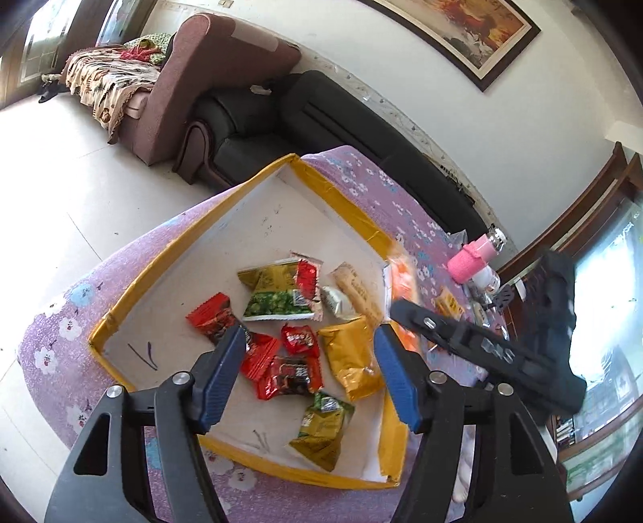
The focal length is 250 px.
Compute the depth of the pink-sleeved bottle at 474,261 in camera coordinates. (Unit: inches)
21.4 inches

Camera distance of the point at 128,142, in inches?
40.9 inches

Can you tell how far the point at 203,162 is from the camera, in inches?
45.7 inches

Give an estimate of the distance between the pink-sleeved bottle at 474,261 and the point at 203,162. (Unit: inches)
50.7 inches

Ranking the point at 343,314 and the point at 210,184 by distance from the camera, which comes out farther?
The point at 210,184

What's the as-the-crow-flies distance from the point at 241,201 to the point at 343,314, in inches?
5.8 inches

